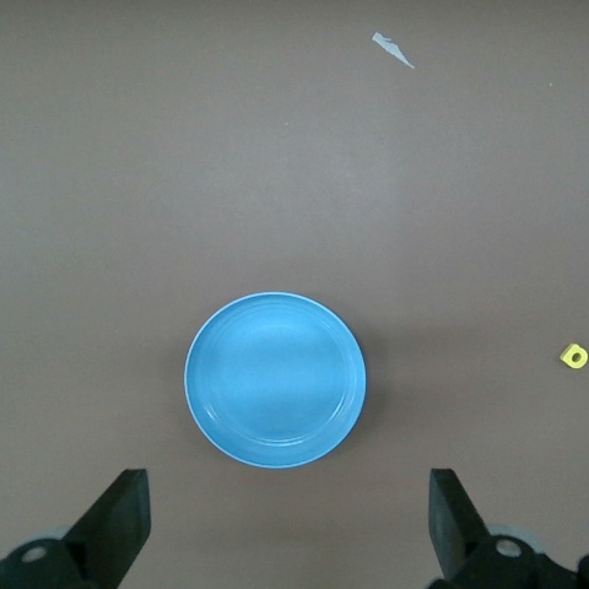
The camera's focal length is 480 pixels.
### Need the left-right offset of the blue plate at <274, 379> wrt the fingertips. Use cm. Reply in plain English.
The TCP must translate sideways to align with the blue plate at <274, 379>, by 4.3 centimeters left.

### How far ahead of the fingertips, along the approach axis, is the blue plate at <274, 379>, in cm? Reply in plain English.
The forward offset of the blue plate at <274, 379> from the gripper's fingertips along the approach axis is 37.0 centimeters.

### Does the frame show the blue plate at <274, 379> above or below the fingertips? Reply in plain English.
In the frame, the blue plate at <274, 379> is above the fingertips.

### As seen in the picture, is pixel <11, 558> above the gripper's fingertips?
No.

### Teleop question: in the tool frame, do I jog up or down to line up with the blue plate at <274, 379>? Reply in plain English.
In the gripper's own frame, pointing straight at the blue plate at <274, 379> requires the gripper to move down.

